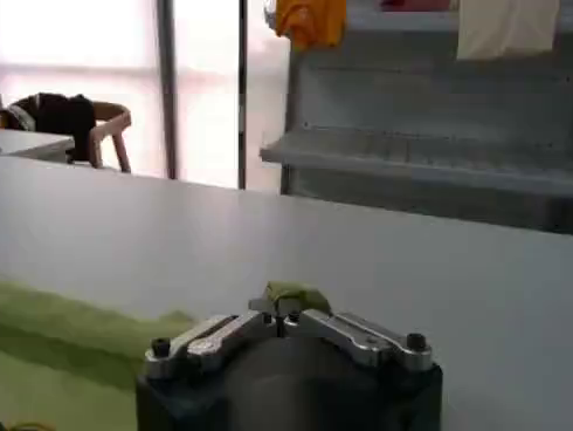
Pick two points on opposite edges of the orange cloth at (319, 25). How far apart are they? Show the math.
Actual size ~ 17.7 cm
Endpoints: (276, 25), (344, 25)
Size in pixels = 344 - 276 = 68 px
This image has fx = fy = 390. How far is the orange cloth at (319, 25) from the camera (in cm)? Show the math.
Distance from the camera = focal length * actual size / size in pixels = 390 * 17.7 / 68 = 101.5 cm
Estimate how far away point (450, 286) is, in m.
0.367
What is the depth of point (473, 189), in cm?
131.1
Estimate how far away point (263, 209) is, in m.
0.544
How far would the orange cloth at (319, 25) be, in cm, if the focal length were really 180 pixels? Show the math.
Distance from the camera = focal length * actual size / size in pixels = 180 * 17.7 / 68 = 46.9 cm
